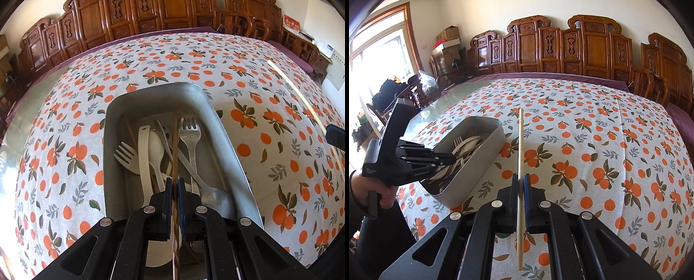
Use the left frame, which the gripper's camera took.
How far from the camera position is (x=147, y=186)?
136 mm

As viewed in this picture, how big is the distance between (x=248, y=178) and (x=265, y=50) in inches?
22.65

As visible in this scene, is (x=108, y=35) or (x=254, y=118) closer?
(x=254, y=118)

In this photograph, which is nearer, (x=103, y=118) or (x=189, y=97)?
(x=189, y=97)

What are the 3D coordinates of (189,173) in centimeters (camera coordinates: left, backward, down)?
(-1.9, -15.5, 3.8)

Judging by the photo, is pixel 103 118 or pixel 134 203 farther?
pixel 103 118

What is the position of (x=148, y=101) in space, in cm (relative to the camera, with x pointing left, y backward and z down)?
(3.3, -18.7, -5.4)

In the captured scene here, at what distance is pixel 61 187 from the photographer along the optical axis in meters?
0.160

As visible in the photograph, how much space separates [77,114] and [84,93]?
7.1 centimetres

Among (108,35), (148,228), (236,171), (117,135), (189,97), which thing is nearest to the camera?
(148,228)

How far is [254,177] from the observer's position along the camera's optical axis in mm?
155

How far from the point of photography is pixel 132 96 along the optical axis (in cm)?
17.5

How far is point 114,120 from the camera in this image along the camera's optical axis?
0.169 metres

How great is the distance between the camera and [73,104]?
0.266 metres

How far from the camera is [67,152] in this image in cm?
19.4

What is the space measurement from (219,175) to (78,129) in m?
0.249

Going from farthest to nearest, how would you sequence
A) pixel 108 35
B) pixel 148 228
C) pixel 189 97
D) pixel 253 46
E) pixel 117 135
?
pixel 108 35
pixel 253 46
pixel 189 97
pixel 117 135
pixel 148 228

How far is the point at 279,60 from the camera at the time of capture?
1.197 feet

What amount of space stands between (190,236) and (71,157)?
21.8cm

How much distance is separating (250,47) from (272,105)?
350mm

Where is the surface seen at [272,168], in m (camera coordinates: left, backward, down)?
(-0.140, -0.158, 0.038)

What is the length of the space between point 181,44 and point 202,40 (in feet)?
0.311

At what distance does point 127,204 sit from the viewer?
0.144 m
